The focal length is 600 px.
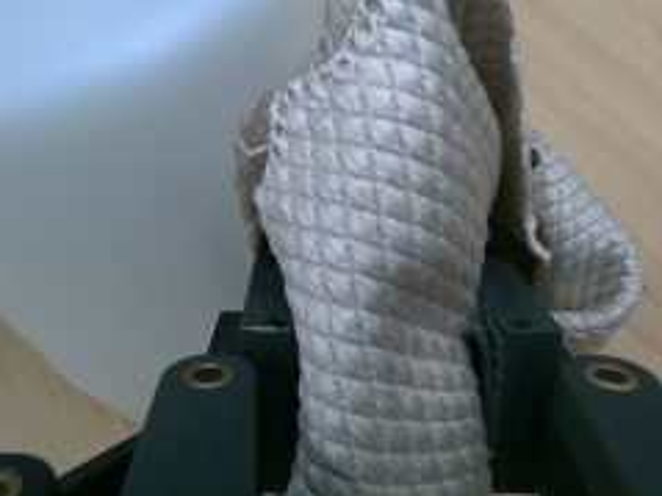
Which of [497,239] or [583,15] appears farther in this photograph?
[583,15]

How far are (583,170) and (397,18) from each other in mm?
152

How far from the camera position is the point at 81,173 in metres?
0.078

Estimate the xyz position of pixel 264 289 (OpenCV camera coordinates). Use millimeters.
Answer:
(-10, 6, 86)

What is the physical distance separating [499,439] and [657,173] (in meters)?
0.158

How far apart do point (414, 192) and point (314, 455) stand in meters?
0.035

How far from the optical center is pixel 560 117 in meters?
0.215

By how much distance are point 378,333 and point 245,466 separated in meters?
0.024

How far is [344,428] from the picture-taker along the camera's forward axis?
0.073 m

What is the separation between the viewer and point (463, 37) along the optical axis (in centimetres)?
8.1

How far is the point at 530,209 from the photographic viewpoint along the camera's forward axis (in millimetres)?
94

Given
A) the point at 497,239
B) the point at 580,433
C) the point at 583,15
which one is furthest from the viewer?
the point at 583,15

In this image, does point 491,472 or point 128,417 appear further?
point 128,417

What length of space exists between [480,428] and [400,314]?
0.019 meters

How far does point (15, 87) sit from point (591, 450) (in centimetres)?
7.4

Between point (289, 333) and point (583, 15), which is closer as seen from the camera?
point (289, 333)

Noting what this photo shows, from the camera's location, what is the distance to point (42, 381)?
0.567 feet

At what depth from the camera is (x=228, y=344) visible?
0.084m

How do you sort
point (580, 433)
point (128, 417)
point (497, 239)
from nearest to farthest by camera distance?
point (580, 433) → point (497, 239) → point (128, 417)

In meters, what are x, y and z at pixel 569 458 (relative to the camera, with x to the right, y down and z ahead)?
(0.027, 0.024, 0.069)

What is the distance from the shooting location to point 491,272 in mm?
91

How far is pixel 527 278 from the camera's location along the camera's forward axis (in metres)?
0.099

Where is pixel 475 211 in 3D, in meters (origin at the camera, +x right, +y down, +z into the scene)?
(0.019, -0.005, 0.078)
